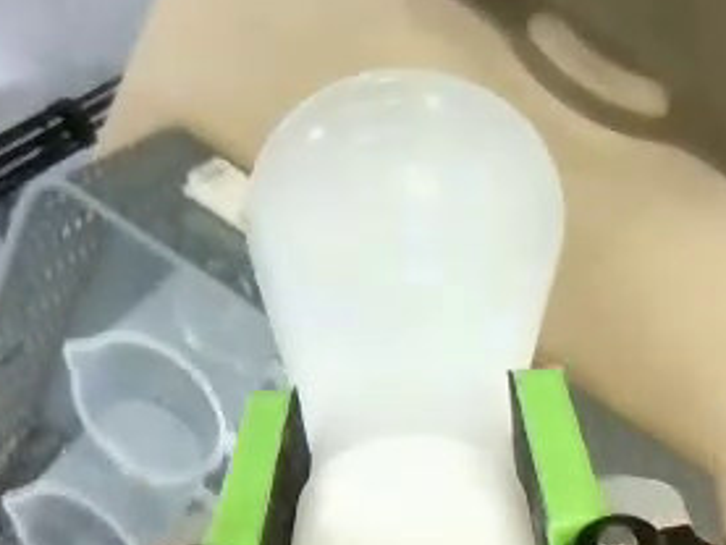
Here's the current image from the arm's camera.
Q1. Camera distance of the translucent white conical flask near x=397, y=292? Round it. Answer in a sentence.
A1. The translucent white conical flask near x=397, y=292 sits 17 centimeters from the camera.

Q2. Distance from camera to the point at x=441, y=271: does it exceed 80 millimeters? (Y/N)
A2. Y

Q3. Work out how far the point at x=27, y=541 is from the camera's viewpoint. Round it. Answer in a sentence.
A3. The point at x=27, y=541 has a depth from the camera of 61 centimeters.

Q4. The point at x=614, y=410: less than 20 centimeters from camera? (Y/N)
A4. N

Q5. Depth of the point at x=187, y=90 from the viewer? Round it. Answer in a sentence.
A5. The distance between the lens and the point at x=187, y=90 is 56 centimeters.

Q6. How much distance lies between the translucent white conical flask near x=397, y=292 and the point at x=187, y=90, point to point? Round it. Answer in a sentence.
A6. Going straight from the translucent white conical flask near x=397, y=292 to the point at x=187, y=90 covers 42 centimeters.

